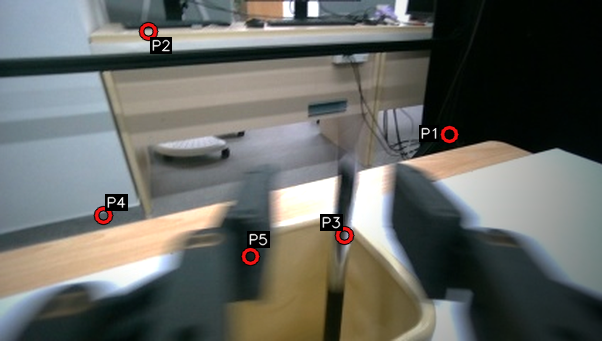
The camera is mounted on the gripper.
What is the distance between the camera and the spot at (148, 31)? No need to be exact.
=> around 117 cm
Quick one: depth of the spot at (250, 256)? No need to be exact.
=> around 8 cm
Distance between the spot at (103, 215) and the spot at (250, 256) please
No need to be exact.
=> around 150 cm
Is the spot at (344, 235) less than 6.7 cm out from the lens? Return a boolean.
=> false
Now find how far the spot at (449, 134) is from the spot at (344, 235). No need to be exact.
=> around 149 cm
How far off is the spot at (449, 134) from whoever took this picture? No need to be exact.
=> around 142 cm
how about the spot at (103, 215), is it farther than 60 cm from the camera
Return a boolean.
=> true
